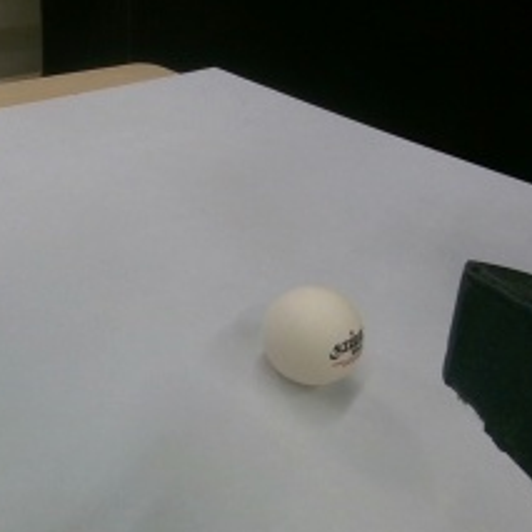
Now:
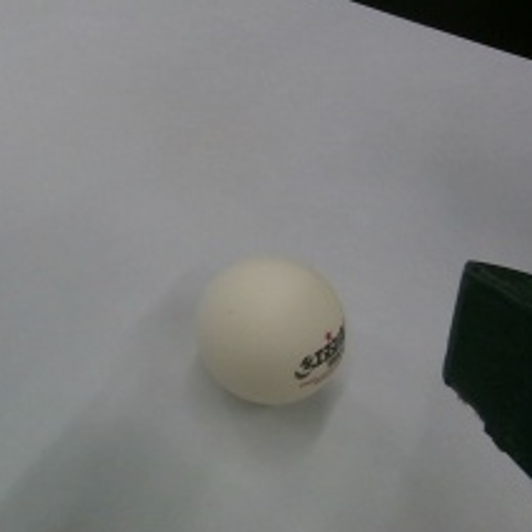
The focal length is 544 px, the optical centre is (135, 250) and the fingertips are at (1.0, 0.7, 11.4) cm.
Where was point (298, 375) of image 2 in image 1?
[331, 357]
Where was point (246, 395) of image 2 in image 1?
[292, 376]
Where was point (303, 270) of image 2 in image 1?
[336, 295]
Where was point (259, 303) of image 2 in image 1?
[305, 309]
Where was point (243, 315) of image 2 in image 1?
[294, 317]
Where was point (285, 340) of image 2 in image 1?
[323, 333]
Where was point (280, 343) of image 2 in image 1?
[320, 334]
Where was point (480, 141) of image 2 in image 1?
[476, 234]
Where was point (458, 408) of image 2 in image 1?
[458, 407]
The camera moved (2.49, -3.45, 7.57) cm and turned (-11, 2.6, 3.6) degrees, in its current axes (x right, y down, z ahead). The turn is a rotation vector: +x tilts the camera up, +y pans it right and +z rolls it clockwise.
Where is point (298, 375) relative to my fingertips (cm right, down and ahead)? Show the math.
Same point in image 1: (331, 357)
Lens distortion: small
With the camera's turn undone = (331, 357) rotated by (11, -2.6, -3.6) degrees = (303, 239)
Shift in y = 239 - 375 = -136 px
Pixels from centre = 239 - 250 = -11 px
Depth = (focal length * move down - pixels from centre * move ahead) / shift = (544 * (-3.45) - (-11) * 7.57) / (-136) = (-1876.8 - (-83.27)) / (-136) = -1793.53 / (-136) = 13.2 cm
Right of the camera = (x - centre x) * depth / focal length = (298 - 135) * 13.2 / 544 = 4.0 cm
Down from the camera = (y - centre y) * depth / focal length = (375 - 250) * 13.2 / 544 = 3.0 cm
Offset = (right, down, depth) - fingertips = (4.0, 3.0, 13.2) - (1.0, 0.7, 11.4) = (3.0, 2.3, 1.8) cm
If I closed now, would that point be between the fingertips? no
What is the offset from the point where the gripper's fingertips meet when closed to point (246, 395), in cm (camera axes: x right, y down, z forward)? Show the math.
Same point in image 1: (292, 376)
Lens distortion: small
With the camera's turn undone = (292, 376) rotated by (11, -2.6, -3.6) degrees = (266, 260)
Shift in y = 260 - 395 = -135 px
Pixels from centre = 260 - 250 = 10 px
Depth = (focal length * move down - pixels from centre * move ahead) / shift = (544 * (-3.45) - 10 * 7.57) / (-135) = (-1876.8 - 75.7) / (-135) = -1952.5 / (-135) = 14.5 cm
Right of the camera = (x - centre x) * depth / focal length = (246 - 135) * 14.5 / 544 = 3.0 cm
Down from the camera = (y - centre y) * depth / focal length = (395 - 250) * 14.5 / 544 = 3.9 cm
Offset = (right, down, depth) - fingertips = (3.0, 3.9, 14.5) - (1.0, 0.7, 11.4) = (2.0, 3.2, 3.1) cm
If I closed now, would that point be between the fingertips? no
